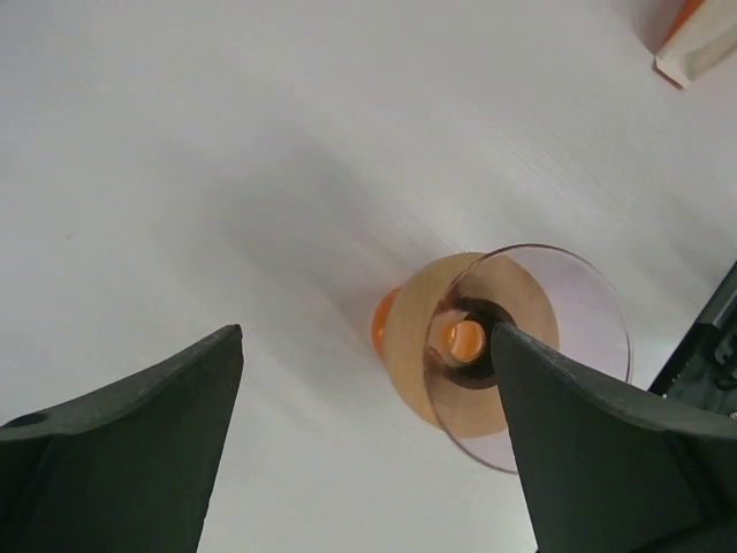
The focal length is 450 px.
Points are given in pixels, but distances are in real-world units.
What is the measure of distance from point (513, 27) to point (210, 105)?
0.316 m

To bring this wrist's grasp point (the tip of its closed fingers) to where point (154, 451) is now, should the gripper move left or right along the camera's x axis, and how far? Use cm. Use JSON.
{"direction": "left", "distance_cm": 4.2}

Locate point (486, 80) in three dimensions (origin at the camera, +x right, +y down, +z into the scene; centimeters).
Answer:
(11.6, -20.3, 45.5)

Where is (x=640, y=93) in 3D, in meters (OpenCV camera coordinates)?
(0.293, -0.203, 0.486)

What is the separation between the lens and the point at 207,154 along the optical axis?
405 mm

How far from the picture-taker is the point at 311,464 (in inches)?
16.06

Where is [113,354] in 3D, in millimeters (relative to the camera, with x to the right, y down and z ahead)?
(-223, 64, 384)

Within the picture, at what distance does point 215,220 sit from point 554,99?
36.3 cm

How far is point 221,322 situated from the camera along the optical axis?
0.400 m

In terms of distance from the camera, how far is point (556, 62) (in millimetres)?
470

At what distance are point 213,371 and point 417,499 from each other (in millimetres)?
362

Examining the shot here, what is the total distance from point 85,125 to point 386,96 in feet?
0.891

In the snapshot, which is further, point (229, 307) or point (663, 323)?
point (663, 323)

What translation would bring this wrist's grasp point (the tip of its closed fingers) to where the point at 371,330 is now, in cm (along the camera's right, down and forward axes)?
(0.1, 2.9, 27.4)

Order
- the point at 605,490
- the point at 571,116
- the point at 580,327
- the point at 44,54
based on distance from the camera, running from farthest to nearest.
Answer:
the point at 571,116 > the point at 44,54 > the point at 580,327 > the point at 605,490

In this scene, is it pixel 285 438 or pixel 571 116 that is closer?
pixel 285 438

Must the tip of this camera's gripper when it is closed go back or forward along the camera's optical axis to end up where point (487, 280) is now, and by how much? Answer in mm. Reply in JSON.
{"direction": "forward", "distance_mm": 154}

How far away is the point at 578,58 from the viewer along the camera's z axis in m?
0.475

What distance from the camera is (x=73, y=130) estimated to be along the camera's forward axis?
387mm

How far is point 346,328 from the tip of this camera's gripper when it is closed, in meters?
0.272

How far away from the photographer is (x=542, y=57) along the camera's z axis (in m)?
0.467

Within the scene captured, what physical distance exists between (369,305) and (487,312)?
0.462 ft

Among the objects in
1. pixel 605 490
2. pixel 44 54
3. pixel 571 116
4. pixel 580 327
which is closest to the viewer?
pixel 605 490

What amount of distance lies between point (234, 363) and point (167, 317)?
28.7 centimetres

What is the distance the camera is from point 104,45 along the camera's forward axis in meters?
0.395

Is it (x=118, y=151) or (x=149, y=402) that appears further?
(x=118, y=151)

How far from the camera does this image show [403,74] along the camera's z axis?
0.440m
